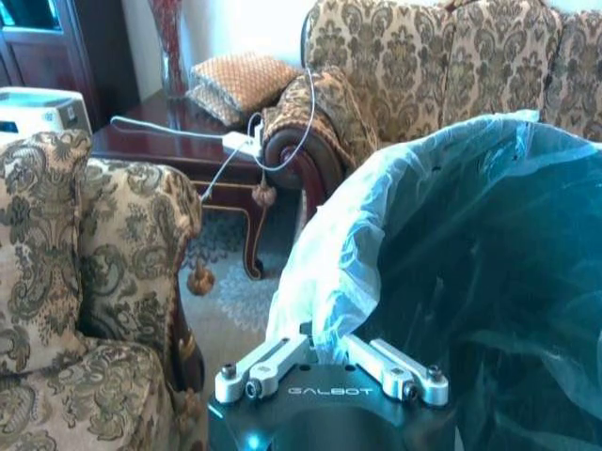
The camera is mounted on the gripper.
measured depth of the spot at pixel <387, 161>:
8 inches
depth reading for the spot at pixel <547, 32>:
60 inches
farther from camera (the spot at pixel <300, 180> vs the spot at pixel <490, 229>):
the spot at pixel <300, 180>
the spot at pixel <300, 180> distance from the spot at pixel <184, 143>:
23 inches
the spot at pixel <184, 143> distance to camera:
55 inches
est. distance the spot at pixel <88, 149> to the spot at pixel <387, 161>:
31 inches
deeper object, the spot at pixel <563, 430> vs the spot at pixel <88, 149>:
the spot at pixel <88, 149>
